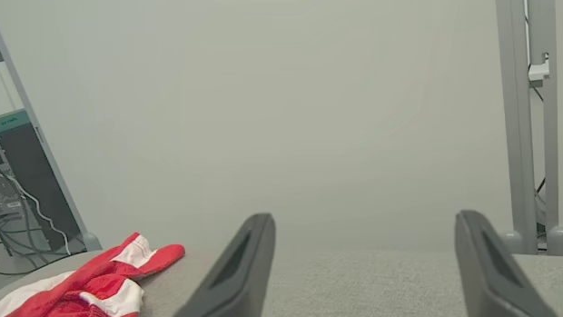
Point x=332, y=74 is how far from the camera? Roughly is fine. Somewhere near 0.71 metres.
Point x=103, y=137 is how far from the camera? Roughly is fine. Somewhere near 1.02 metres.
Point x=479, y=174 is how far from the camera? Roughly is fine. Somewhere near 0.65 metres.
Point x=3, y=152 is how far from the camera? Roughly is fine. Somewhere near 1.68 metres.
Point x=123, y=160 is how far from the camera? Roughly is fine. Somewhere near 1.02 metres.
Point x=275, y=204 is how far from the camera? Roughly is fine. Somewhere near 0.86 metres.
